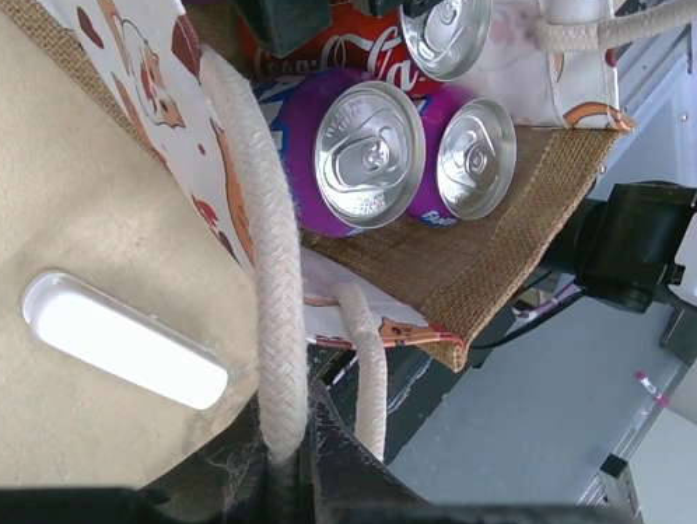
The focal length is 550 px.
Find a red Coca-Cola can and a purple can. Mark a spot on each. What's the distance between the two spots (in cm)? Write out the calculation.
Red Coca-Cola can: at (426, 51), depth ≈ 21.0 cm
Purple can: at (349, 135), depth ≈ 19.8 cm
Offset across the image ≈ 4.8 cm
Depth offset = 21.0 − 19.8 = 1.2 cm
Straight-line distance = √(offset across the image² + depth offset²) = √(4.8² + 1.2²) = 4.9 cm
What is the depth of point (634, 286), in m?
0.36
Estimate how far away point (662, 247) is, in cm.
35.0
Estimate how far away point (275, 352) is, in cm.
9.9
